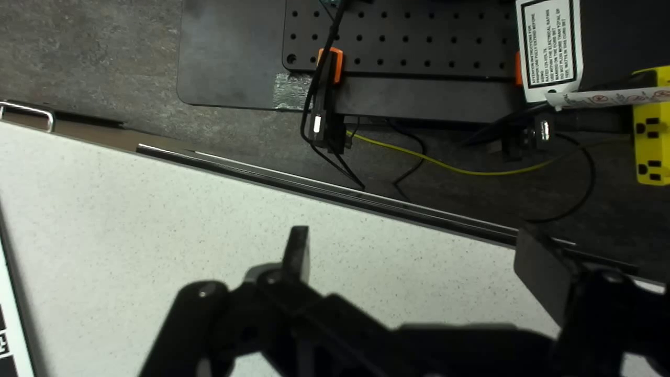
Of the spot at [200, 123] and the spot at [49, 318], the one sitting further away is the spot at [200, 123].
Of the spot at [304, 34] and the spot at [527, 88], the one sitting further away is the spot at [304, 34].
Of the spot at [162, 100] and the spot at [137, 268], the one sitting further away is the spot at [162, 100].
Measured in 3D, the distance from the spot at [162, 100] to the spot at [100, 280] is 121.9 cm.
